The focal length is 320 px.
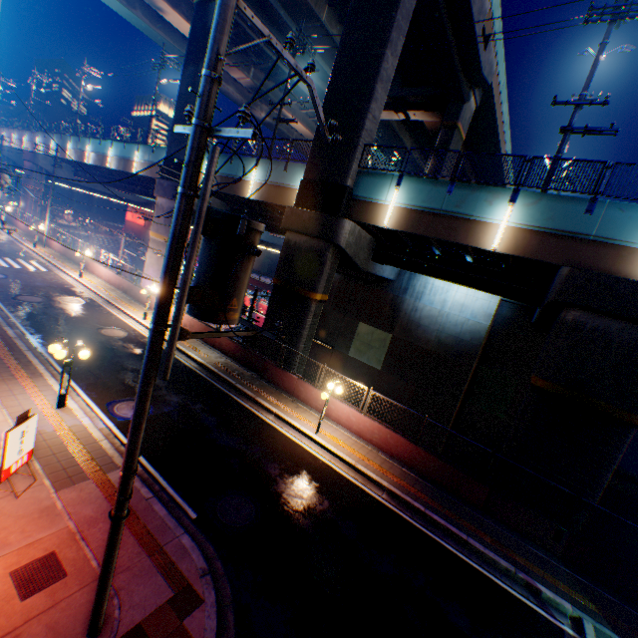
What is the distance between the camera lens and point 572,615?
8555mm

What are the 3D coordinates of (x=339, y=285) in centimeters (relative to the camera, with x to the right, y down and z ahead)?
(176, -287, 2741)

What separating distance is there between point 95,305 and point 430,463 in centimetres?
2192

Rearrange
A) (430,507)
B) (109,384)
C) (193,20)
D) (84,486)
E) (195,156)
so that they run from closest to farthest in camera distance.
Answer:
(195,156) < (84,486) < (430,507) < (109,384) < (193,20)

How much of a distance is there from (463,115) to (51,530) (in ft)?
117

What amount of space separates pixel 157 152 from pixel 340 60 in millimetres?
17829

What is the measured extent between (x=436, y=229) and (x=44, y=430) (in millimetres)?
16119

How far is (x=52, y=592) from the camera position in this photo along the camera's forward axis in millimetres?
5672

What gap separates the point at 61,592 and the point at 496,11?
1465 inches

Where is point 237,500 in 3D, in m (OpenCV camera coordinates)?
(-2.31, 5.18, 9.08)

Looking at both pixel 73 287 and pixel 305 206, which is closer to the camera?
pixel 305 206

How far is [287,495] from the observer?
32.2ft

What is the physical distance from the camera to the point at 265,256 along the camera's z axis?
247ft

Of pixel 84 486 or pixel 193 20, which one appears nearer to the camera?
pixel 84 486

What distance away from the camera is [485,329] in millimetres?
21375

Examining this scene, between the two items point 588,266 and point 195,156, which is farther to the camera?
point 588,266

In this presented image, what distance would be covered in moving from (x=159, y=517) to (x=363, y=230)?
51.2ft

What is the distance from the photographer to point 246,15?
3.99 meters

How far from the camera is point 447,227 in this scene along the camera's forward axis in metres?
14.4

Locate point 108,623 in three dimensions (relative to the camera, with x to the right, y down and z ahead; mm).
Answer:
(-3627, 5240, 5488)

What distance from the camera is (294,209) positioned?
1795cm

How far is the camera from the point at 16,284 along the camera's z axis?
20484 millimetres

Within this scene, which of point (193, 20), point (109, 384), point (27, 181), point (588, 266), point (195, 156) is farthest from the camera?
point (27, 181)
